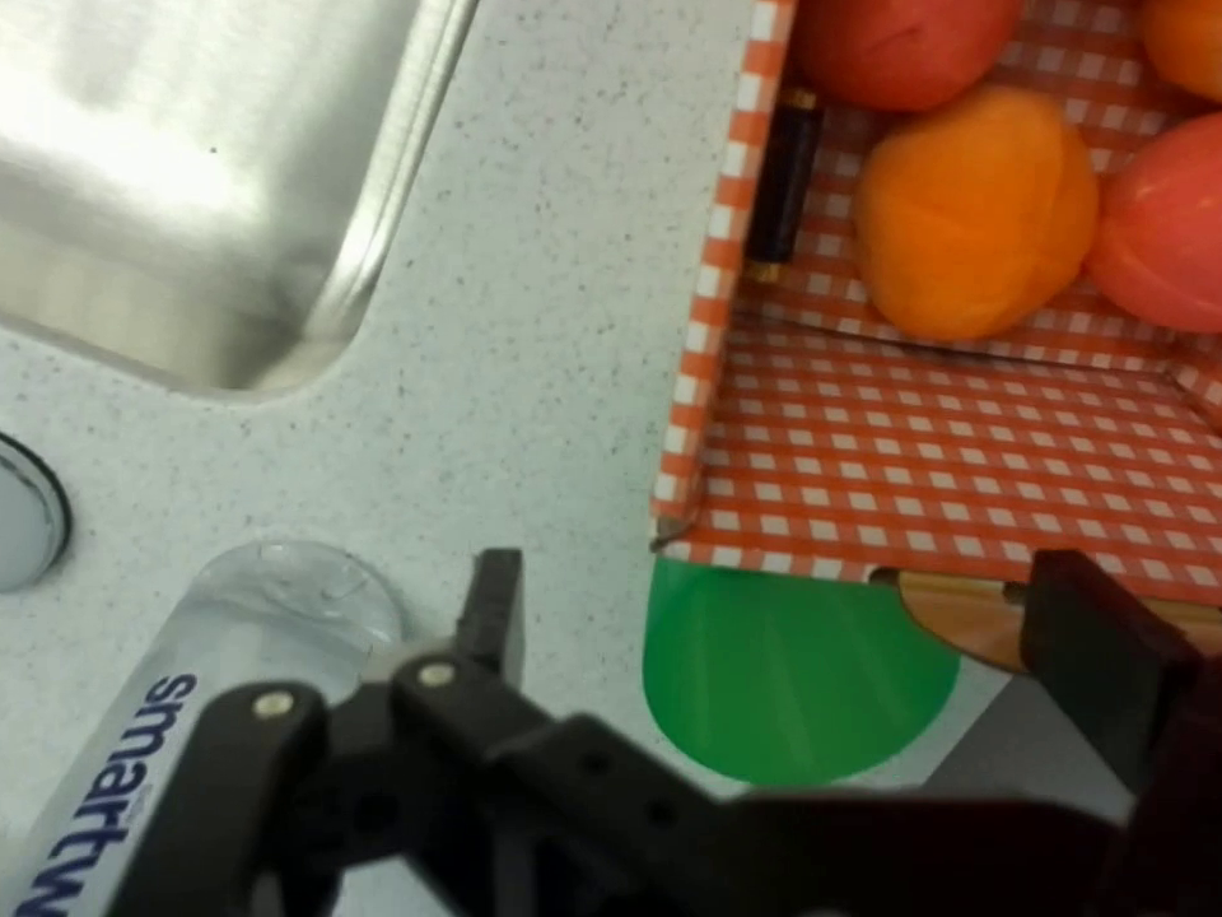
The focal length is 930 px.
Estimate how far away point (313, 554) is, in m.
0.306
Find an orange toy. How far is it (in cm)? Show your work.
Location: (974, 201)
Edge pixels: (925, 117), (1024, 316)
Apparent size = sqrt((1024 - 925)^2 + (316 - 117)^2) = 222 px
Physical size ≈ 5.6 cm
Distance from the camera = focal length * physical size / apparent size = 930 * 5.6 / 222 = 23.5 cm
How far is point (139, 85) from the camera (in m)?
0.385
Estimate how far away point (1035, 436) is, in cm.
24.1
